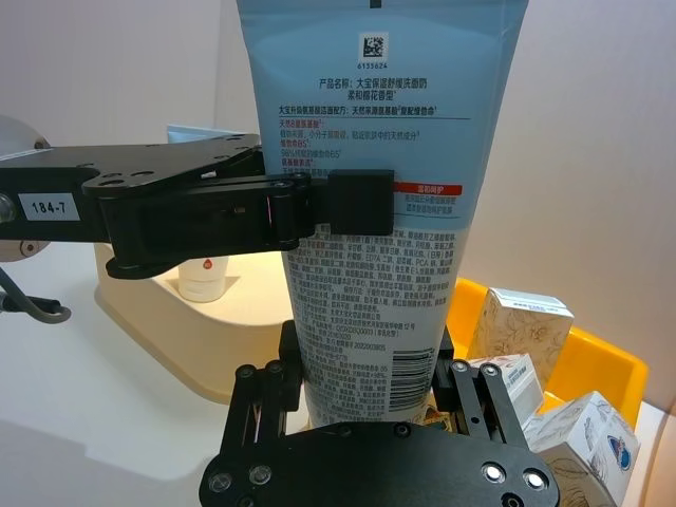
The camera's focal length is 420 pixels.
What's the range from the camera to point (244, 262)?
53.4 centimetres
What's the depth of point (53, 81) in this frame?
57.2 centimetres
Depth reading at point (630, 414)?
27.8 centimetres
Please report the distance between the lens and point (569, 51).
39.6 centimetres
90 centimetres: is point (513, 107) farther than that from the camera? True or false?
false
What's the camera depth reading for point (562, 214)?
43.2 centimetres
